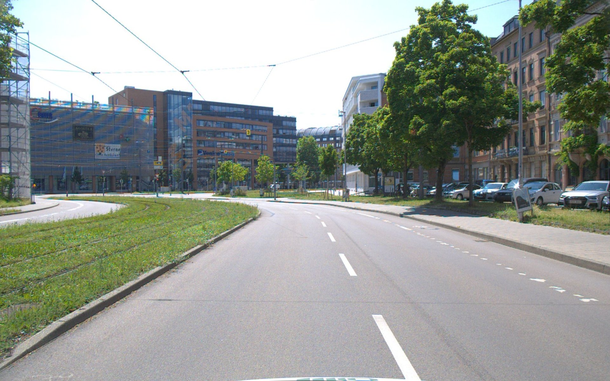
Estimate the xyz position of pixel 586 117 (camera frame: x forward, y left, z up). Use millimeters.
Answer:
(16896, -9088, 2197)

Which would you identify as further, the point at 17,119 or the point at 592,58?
the point at 17,119

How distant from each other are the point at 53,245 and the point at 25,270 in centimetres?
384

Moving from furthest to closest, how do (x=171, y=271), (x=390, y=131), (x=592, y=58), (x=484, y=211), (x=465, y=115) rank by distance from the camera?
(x=390, y=131), (x=465, y=115), (x=484, y=211), (x=592, y=58), (x=171, y=271)

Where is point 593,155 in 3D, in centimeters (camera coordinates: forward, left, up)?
(4458, -2464, 262)

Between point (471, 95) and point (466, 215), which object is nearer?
point (466, 215)

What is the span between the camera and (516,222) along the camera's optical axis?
2048 cm

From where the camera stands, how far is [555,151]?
5116cm

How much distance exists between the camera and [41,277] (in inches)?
333

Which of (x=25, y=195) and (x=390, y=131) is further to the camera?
(x=25, y=195)

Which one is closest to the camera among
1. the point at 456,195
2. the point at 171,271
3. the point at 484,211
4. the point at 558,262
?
the point at 171,271

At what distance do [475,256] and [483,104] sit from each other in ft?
51.9

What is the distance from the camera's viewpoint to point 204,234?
1562 cm

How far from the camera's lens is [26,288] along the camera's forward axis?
7739 mm

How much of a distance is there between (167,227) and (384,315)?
13.6 meters

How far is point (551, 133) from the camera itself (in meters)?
52.5

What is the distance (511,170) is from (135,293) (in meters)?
61.1

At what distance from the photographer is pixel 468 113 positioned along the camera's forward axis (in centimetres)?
2796

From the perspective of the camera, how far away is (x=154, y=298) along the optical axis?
7.13m

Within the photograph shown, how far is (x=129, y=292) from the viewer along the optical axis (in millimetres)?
7132

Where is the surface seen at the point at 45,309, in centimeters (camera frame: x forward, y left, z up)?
(596, 307, -135)

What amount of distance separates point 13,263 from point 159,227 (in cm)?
821

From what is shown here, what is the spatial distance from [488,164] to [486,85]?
42.8 metres
